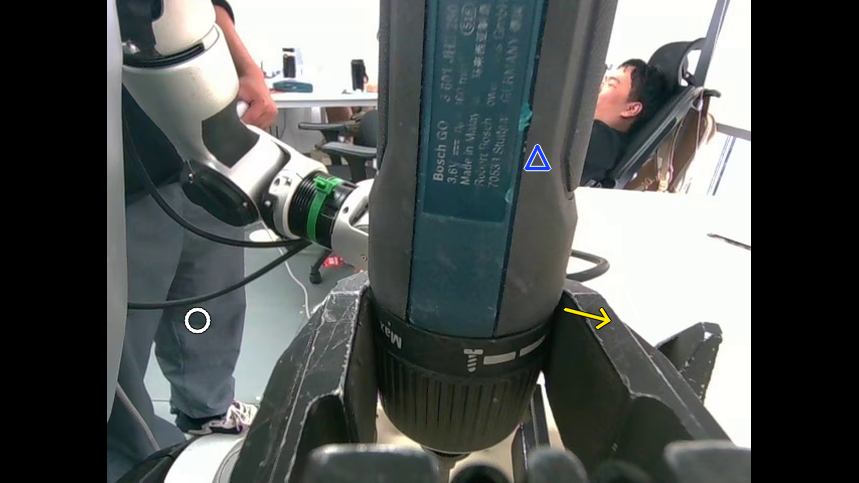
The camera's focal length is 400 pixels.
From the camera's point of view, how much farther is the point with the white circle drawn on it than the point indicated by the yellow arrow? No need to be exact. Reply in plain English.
The extra depth of the point with the white circle drawn on it over the point indicated by the yellow arrow is 717 millimeters.

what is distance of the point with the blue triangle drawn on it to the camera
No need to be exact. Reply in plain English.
The estimated depth of the point with the blue triangle drawn on it from the camera is 60 millimeters.

